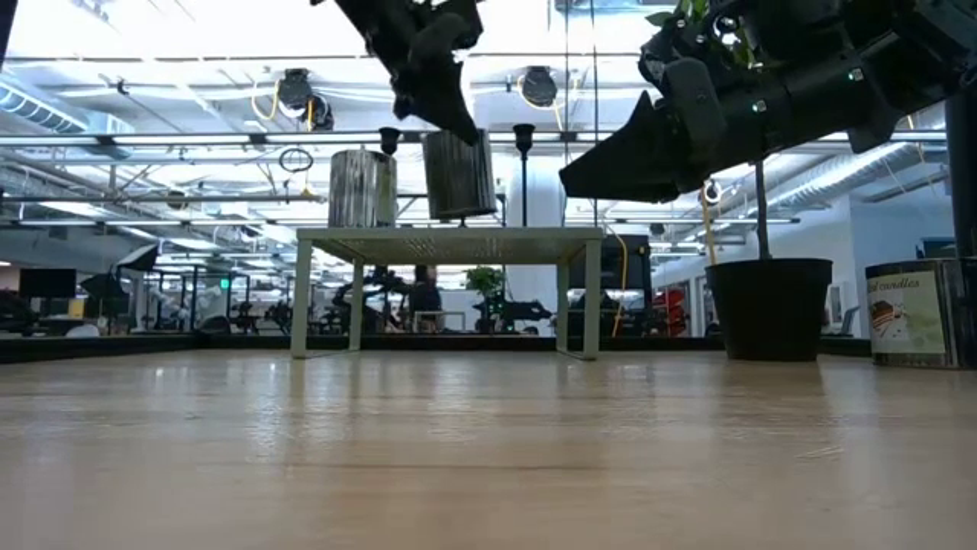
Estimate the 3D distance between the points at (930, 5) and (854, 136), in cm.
9.3
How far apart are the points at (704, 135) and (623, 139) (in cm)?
7.2
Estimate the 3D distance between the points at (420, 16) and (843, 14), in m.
0.35
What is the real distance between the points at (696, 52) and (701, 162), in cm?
8.2
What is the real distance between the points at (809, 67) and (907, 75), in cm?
6.6
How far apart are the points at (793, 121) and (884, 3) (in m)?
0.09
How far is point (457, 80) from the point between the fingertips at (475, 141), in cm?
6.4
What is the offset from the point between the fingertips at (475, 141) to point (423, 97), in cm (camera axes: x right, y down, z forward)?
-5.0, -3.2, -4.2
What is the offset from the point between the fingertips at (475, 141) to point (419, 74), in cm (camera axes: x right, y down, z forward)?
-4.7, -3.5, -9.2
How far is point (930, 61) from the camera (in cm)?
31.7
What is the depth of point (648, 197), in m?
0.41
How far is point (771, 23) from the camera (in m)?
0.34
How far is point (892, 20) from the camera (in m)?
0.32
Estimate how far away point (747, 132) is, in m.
0.33
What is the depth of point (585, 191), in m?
0.40
